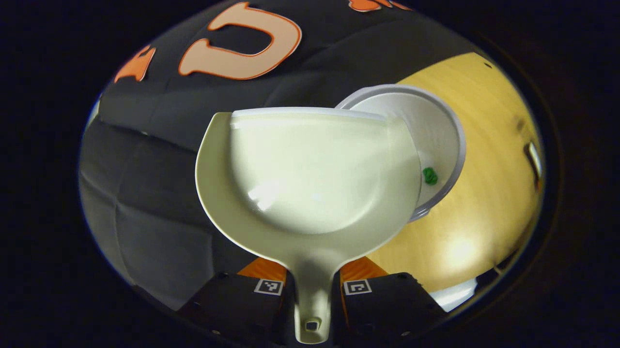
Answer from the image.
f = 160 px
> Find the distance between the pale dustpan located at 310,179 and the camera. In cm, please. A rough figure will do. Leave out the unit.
14
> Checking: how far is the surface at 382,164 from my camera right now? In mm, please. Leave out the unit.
141
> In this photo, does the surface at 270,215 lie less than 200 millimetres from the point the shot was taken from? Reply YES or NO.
YES.
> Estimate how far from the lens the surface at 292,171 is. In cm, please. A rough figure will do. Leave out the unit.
14
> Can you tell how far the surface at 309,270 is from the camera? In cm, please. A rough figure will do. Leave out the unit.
9
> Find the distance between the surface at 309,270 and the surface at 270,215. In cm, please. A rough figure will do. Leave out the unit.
7
